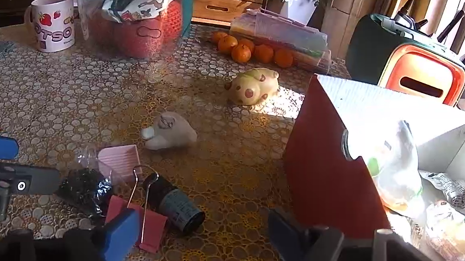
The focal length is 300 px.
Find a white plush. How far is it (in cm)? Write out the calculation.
Location: (170, 132)
Endpoints: (140, 134), (191, 126)
Span in the image = sqrt((191 - 140)^2 + (134 - 126)^2) = 52 px
True span ≈ 5.4 cm
Distance from the camera = focal length * true span / span in the image = 300 * 5.4 / 52 = 31.2 cm
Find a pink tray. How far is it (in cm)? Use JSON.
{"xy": [118, 159], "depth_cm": 29.2}
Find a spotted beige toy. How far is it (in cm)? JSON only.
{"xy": [254, 86], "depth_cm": 37.2}
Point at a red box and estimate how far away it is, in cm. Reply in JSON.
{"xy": [331, 167], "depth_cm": 21.3}
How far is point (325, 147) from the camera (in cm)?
22.7
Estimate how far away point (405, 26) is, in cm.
35.8
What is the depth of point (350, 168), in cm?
18.5
